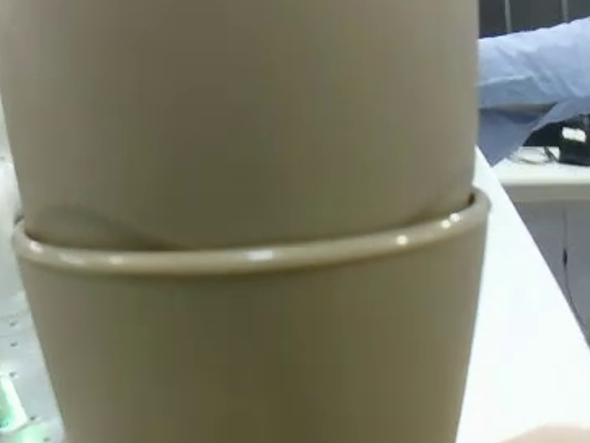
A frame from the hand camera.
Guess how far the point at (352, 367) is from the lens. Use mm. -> 66 mm
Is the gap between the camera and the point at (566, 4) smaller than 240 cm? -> no
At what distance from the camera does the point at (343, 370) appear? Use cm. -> 6.6 cm
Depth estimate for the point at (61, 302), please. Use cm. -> 6.6 cm
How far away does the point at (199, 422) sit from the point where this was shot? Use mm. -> 66 mm
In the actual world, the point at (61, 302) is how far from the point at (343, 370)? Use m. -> 0.035 m
